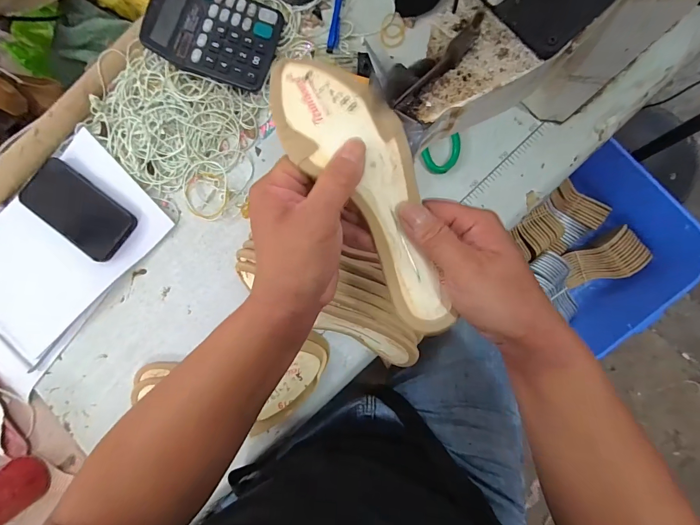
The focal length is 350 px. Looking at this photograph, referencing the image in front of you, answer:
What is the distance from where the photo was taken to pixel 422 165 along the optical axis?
43.4 cm

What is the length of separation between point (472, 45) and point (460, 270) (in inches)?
6.60

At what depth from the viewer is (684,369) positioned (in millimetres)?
1005

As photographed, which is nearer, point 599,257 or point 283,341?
point 283,341

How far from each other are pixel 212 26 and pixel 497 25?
345 millimetres

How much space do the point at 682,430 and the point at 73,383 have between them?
1487 millimetres

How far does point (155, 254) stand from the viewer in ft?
1.53

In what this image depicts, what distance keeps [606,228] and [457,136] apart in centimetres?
84.2

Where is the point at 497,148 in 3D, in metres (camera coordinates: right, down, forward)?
(0.183, -0.141, 0.435)

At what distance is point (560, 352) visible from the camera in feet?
0.78

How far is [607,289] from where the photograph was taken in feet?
3.39

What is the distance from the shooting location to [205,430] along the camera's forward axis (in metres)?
0.25

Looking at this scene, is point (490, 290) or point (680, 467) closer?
point (490, 290)

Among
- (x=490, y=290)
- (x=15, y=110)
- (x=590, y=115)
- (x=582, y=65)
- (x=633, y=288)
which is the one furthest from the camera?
(x=633, y=288)

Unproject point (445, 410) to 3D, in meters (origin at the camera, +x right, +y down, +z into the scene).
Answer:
(0.126, 0.196, 0.464)

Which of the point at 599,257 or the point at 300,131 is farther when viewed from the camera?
the point at 599,257

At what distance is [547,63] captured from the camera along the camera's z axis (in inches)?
10.23

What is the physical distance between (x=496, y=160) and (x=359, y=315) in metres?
0.26

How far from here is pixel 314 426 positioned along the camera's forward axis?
463mm

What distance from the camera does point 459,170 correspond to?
0.44 meters

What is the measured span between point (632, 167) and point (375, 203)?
1.02 metres

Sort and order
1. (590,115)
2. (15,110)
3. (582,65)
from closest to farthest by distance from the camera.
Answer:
(582,65), (590,115), (15,110)

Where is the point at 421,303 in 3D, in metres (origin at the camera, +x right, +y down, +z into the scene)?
(0.055, 0.031, 0.271)
